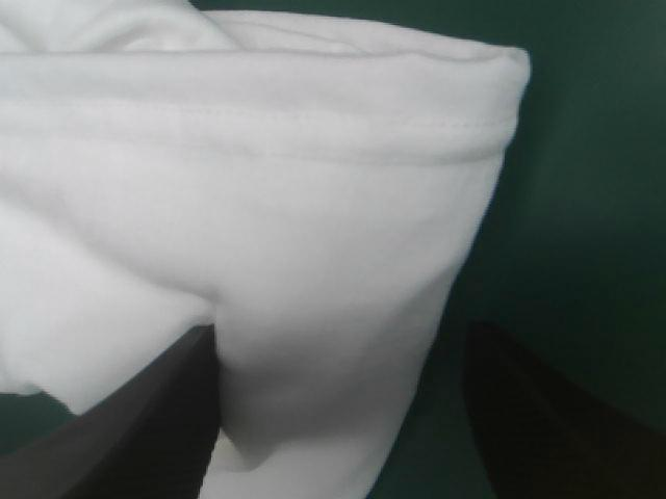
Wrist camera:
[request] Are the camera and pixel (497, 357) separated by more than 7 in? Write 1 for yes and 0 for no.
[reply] 0
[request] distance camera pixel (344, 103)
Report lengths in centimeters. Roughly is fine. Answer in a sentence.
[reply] From the viewpoint of this photo, pixel (344, 103) is 11 cm away.
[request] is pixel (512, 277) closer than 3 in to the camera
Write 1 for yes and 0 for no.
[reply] 0
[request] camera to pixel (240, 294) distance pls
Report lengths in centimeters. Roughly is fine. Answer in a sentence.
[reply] Pixel (240, 294) is at a depth of 12 cm.
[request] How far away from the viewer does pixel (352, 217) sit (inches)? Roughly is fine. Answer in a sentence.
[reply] Seen from the camera, pixel (352, 217) lies at a depth of 4 in.
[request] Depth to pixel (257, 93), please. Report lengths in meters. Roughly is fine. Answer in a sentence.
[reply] From the viewpoint of this photo, pixel (257, 93) is 0.11 m away.
